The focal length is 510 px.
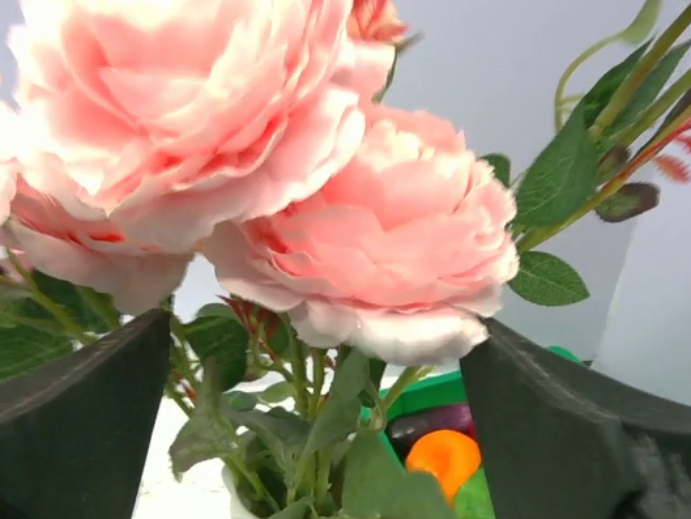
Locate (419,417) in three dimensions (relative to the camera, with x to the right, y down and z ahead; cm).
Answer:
(7.5, 15.9, 51.8)

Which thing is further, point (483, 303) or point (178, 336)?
point (178, 336)

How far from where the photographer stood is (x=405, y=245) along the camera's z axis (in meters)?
0.107

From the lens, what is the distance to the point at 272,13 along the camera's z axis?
3.57 inches

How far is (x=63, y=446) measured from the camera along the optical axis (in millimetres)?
89

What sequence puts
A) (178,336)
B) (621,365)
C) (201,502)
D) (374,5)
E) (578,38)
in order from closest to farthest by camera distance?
(374,5), (178,336), (578,38), (201,502), (621,365)

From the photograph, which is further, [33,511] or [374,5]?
[374,5]

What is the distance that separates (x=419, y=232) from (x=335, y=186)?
20 millimetres

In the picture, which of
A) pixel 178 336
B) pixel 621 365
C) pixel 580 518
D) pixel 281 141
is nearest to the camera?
pixel 580 518

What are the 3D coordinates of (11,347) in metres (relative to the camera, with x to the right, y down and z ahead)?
(-0.102, 0.027, 0.153)

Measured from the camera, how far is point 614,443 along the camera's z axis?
0.222 ft

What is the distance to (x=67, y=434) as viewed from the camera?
0.090m

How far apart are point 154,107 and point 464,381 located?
10.6cm

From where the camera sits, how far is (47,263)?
118mm

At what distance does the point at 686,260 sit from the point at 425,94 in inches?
11.61

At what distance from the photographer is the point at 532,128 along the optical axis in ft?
1.587

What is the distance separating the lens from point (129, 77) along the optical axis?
92 millimetres

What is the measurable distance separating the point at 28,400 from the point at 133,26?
66 millimetres

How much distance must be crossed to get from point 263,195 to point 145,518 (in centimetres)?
47.9

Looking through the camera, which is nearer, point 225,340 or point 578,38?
point 225,340

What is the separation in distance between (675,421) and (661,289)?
53.5cm

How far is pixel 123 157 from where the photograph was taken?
0.094m

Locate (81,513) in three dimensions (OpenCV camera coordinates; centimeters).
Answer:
(-5.0, 4.8, 9.6)
